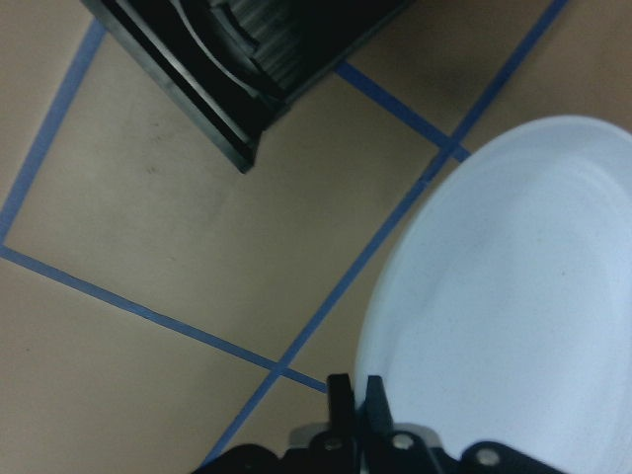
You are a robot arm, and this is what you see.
Q: Need depth of pixel (165, 220) from the camera. Give it in metres. Number only.
A: 0.341
Q: What's the as-the-crow-flies distance from pixel (260, 368) to pixel (57, 443), in metres? Number only.
A: 0.193
Q: Checking: how far is pixel (207, 411) from my camera right now, in metres? Number only.
A: 0.412
